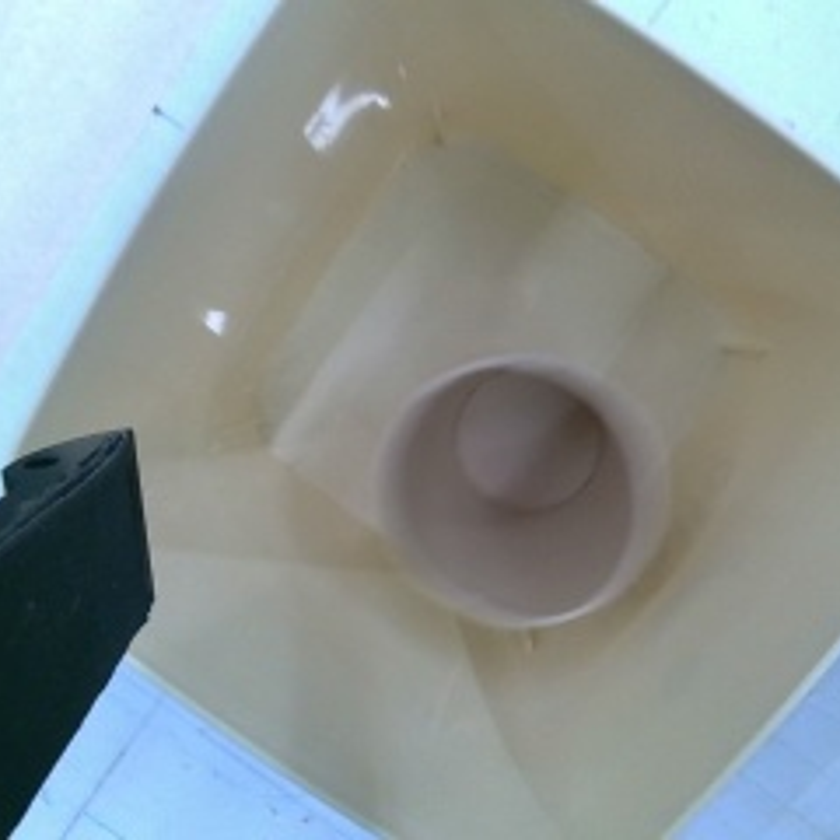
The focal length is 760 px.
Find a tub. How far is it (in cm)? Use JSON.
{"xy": [813, 316], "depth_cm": 20.4}
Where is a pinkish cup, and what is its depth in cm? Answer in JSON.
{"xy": [523, 488], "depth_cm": 28.6}
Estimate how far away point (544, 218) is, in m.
0.273
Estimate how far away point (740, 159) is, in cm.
15.8
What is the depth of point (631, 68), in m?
0.152
